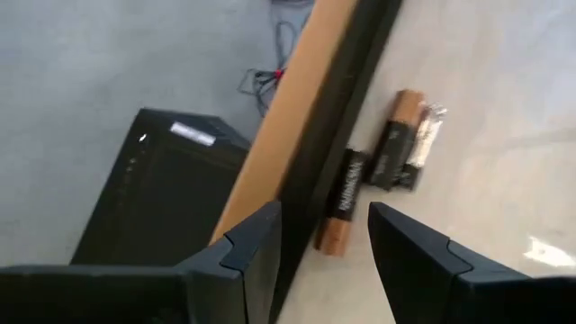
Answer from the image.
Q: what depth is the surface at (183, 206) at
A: About 475 millimetres
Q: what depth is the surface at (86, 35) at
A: About 939 millimetres
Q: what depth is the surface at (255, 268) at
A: About 69 millimetres
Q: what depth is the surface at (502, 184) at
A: About 152 millimetres
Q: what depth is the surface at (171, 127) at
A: About 474 millimetres
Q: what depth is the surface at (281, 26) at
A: About 1001 millimetres
